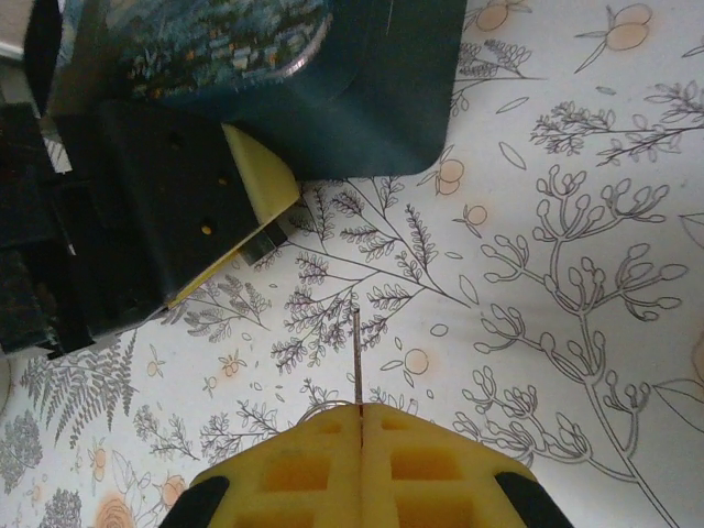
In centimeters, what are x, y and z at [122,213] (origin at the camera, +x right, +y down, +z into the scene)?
(-6.7, -1.4, 12.3)

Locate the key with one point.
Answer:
(358, 356)

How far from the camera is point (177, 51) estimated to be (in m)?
0.130

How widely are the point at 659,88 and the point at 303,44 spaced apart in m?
0.104

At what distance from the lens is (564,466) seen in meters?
0.120

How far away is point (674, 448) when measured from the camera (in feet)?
0.352

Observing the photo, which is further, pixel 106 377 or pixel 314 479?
pixel 106 377

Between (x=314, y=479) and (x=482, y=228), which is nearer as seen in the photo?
(x=314, y=479)

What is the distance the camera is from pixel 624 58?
0.131 m

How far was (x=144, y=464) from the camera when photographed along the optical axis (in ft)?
0.734

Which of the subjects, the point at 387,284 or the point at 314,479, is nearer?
the point at 314,479

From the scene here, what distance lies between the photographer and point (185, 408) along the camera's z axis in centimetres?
21.4

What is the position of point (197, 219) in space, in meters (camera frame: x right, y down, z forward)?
(-0.048, -0.013, 0.130)

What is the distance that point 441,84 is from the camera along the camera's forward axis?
15.1 centimetres

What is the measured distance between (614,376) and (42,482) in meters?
0.341

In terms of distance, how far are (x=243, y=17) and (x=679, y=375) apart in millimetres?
148

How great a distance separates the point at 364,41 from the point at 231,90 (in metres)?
0.037

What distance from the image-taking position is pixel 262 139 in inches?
5.74
